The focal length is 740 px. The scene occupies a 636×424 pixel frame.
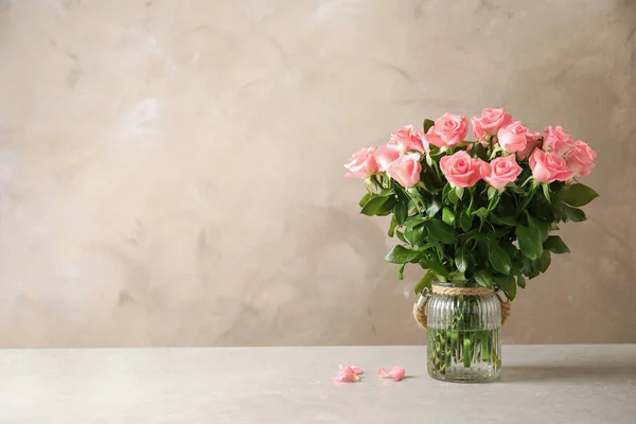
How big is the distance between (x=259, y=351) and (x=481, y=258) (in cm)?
59

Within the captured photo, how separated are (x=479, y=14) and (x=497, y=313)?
84 centimetres

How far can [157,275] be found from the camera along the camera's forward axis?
1.91 meters

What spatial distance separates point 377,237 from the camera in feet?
6.24

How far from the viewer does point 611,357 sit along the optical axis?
1.60m

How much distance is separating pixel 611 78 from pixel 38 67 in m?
1.45

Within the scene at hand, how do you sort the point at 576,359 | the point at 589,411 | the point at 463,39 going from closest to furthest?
the point at 589,411 → the point at 576,359 → the point at 463,39

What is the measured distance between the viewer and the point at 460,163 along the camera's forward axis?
49.8 inches

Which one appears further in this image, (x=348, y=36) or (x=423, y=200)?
(x=348, y=36)

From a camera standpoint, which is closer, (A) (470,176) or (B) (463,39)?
(A) (470,176)

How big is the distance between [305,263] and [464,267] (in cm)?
64

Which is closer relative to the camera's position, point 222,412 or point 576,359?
point 222,412

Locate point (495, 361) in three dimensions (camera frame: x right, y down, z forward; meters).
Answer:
(0.33, 0.28, 1.40)

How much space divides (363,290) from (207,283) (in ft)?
1.31

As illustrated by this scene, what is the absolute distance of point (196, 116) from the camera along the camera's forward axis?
189 cm

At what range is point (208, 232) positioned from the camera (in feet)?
6.25

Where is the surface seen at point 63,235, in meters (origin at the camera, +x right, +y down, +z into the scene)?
(-0.65, 0.06, 1.91)

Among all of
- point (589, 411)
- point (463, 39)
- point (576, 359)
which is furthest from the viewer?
point (463, 39)

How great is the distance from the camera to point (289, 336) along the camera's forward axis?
6.30 ft

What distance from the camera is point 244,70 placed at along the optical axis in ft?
6.18

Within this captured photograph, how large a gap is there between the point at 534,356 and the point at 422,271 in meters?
0.39

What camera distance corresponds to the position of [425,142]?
1346mm

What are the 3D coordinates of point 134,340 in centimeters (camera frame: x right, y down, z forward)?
(-47, 33, 192)
